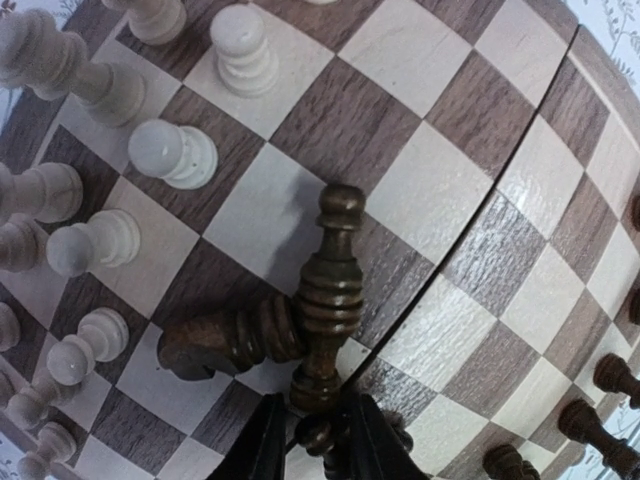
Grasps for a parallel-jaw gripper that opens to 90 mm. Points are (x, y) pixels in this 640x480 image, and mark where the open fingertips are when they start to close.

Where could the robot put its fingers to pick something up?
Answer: [[288, 430], [310, 141]]

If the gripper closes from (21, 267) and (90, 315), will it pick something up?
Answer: No

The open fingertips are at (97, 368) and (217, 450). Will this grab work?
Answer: No

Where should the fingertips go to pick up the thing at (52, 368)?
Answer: [[67, 285], [140, 383]]

